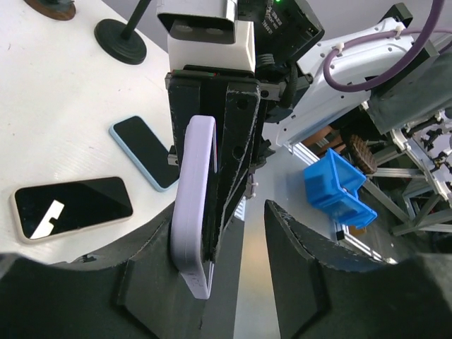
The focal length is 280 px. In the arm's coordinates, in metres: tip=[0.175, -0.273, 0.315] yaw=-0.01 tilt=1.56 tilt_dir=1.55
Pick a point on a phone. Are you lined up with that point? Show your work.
Phone: pixel (132, 134)
Where the gripper would land, going straight down: (60, 305)
Offset right in the image ≈ 0.015 m
Offset up in the image ≈ 0.288 m
Image right, in the arm's axes = (cos(yaw), sin(yaw)) = (cos(-0.01), sin(-0.01)) = (1.000, -0.010)
Image up, in the arm's axes = (-sin(yaw), cos(yaw)) = (0.010, 1.000)
Move = offset right × image right + offset up × image up = 0.015 × (1.000, -0.010) + 0.288 × (0.010, 1.000) = (0.018, 0.288) m
Target = tip + move = (0.175, -0.273) + (0.018, 0.288) = (0.193, 0.015) m
Length of the move = √(0.018² + 0.288²) = 0.289 m
Lined up (within 0.02 m)? 0.289 ≥ 0.02, so no
